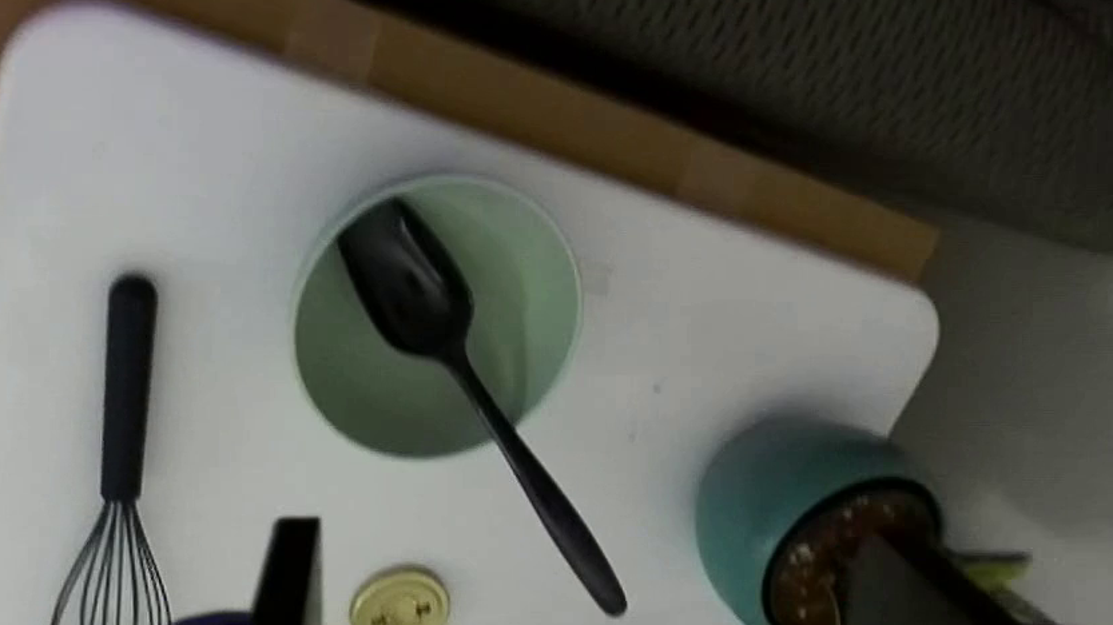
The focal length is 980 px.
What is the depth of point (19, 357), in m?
0.505
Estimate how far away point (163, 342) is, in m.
0.521
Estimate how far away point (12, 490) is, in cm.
53.6
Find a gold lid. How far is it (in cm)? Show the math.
Position in the image: (397, 616)
Endpoints: (350, 610), (448, 610)
Size in pixels = 448 - 350 = 98 px
Actual size: about 6.6 cm
Distance from the camera = focal length * actual size / size in pixels = 980 * 6.6 / 98 = 66.0 cm
